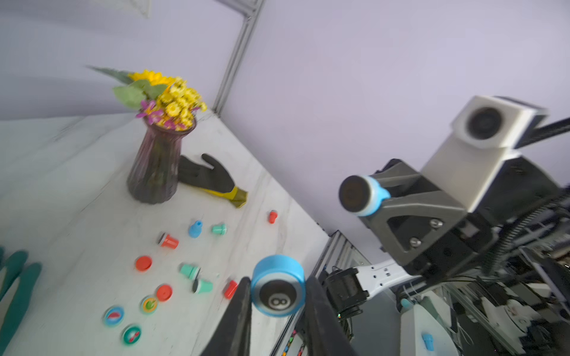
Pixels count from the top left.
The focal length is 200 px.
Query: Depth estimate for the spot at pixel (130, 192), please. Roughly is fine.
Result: 45 cm
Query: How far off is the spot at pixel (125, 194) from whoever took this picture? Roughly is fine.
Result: 46 cm
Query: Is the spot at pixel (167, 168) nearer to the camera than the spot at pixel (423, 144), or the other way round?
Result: the spot at pixel (167, 168)
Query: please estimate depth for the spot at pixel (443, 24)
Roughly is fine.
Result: 49 cm
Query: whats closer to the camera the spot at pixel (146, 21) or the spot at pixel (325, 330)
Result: the spot at pixel (325, 330)
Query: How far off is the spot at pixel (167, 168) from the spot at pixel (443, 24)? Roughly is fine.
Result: 73 cm
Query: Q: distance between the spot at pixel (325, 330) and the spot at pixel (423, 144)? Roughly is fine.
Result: 66 cm
